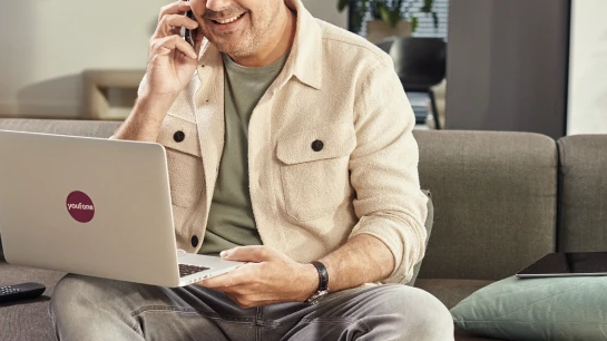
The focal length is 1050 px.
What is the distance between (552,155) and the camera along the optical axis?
7.47 feet

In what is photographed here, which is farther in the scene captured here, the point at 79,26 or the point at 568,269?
the point at 79,26

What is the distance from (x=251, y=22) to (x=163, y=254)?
1.69 feet

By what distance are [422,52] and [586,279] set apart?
394 cm

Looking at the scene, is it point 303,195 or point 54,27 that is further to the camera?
point 54,27

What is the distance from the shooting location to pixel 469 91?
395 cm

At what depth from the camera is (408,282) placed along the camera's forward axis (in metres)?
1.98

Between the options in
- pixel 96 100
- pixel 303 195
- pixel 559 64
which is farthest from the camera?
pixel 96 100

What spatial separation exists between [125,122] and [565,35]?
7.80ft

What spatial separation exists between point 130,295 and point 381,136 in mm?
506

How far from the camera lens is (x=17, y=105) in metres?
8.48

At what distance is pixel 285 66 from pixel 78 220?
0.50 m

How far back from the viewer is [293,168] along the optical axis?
1.83 meters

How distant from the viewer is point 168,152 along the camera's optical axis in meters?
1.91

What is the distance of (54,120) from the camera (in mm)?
2542

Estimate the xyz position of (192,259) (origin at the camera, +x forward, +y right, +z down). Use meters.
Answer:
(1.67, -0.18, 0.14)

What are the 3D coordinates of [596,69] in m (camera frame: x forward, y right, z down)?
(3.87, 1.06, -0.37)

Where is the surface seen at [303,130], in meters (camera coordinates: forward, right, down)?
(1.84, 0.00, -0.07)

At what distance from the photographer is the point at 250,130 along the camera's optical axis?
6.07ft

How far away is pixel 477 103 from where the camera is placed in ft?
13.0

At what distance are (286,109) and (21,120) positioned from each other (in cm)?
98

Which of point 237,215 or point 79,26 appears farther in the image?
point 79,26

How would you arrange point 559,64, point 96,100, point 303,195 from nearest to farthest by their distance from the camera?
point 303,195, point 559,64, point 96,100
